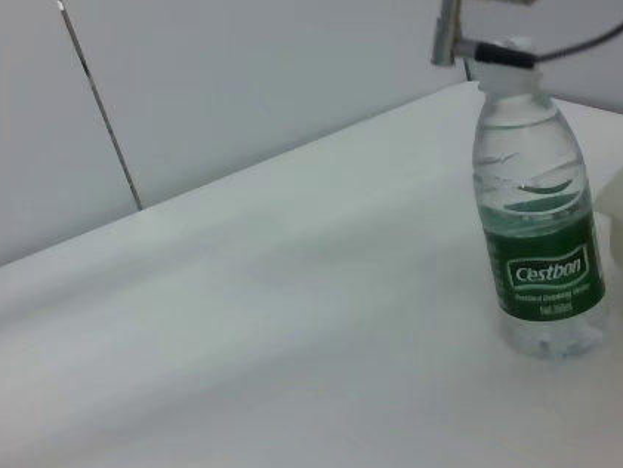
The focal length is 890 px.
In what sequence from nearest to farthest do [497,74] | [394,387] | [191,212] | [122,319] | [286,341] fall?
1. [497,74]
2. [394,387]
3. [286,341]
4. [122,319]
5. [191,212]

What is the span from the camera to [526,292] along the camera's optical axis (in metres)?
0.49

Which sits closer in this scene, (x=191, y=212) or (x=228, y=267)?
(x=228, y=267)

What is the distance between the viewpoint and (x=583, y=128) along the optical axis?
0.82 m

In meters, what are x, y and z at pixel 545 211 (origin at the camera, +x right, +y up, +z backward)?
(0.123, 0.012, -0.473)

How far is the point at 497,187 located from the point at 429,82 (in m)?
0.57

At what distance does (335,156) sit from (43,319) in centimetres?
33.7

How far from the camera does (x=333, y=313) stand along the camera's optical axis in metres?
0.63

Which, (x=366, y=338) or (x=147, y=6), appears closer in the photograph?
(x=366, y=338)

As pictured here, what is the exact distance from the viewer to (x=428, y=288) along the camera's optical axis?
62.9 cm

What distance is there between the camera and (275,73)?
95.7cm

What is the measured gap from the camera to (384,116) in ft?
3.28

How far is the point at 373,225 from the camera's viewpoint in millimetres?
744

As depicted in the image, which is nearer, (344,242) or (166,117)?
(344,242)

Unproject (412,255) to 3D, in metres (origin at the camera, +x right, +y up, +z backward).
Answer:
(0.076, -0.016, -0.679)

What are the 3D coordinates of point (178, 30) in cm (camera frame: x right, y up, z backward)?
(-13.5, 20.7, -90.6)

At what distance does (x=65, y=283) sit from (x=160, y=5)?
29.4cm

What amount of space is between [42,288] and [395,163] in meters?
0.35

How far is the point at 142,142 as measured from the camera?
93.0 centimetres

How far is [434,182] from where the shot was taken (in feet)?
2.60

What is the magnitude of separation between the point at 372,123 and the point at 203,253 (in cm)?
29.1

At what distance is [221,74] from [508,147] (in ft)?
1.71

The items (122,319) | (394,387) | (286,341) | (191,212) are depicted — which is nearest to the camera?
(394,387)
